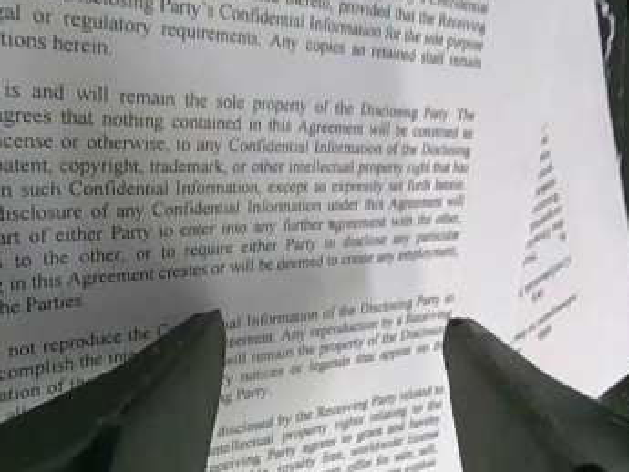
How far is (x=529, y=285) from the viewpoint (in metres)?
0.201

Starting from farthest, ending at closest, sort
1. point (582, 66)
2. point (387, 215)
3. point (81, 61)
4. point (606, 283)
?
point (606, 283), point (582, 66), point (387, 215), point (81, 61)

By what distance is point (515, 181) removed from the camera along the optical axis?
189 mm

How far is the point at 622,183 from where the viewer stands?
213mm

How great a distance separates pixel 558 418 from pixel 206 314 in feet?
0.257

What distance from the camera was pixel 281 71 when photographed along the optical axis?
0.484 feet

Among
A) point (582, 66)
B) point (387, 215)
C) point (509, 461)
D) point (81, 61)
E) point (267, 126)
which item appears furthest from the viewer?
point (582, 66)

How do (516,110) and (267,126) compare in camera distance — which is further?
(516,110)

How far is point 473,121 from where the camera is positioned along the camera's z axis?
176mm

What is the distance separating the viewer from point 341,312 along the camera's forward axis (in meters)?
0.168

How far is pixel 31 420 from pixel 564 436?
0.216 ft

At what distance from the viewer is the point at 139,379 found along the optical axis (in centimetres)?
10.6

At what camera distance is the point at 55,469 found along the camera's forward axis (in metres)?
0.069

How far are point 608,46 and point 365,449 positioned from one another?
0.129 metres

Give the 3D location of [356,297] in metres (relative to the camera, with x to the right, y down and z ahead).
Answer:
(0.010, 0.015, 0.170)

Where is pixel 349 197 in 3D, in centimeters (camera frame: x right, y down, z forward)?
(0.8, -0.9, 16.2)

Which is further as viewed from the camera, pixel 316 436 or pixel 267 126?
pixel 316 436

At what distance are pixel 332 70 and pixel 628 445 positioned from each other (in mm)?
99

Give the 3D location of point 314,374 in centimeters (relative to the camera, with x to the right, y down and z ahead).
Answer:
(0.0, 3.3, 16.8)

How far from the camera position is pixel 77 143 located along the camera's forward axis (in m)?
0.131

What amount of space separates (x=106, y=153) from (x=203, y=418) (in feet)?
0.181

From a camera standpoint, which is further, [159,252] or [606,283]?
[606,283]

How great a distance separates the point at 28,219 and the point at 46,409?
46 millimetres
